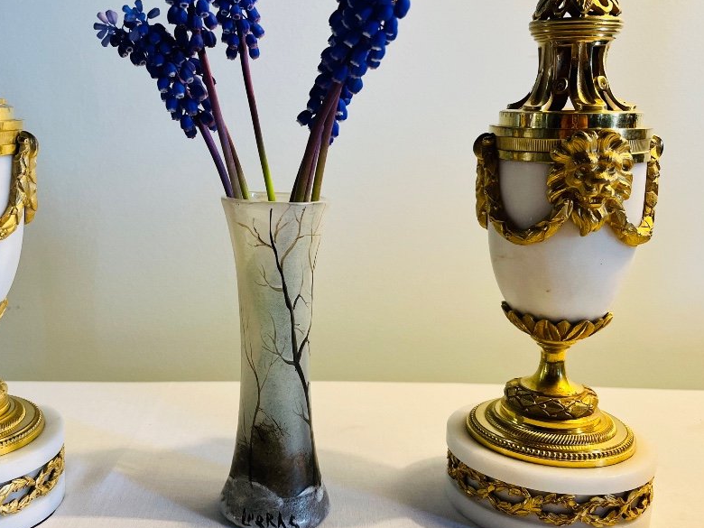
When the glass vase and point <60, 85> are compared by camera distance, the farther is point <60, 85>.
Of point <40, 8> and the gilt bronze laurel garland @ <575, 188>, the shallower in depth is the gilt bronze laurel garland @ <575, 188>.
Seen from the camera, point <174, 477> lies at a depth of 421 mm.
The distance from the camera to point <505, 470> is 375 mm.
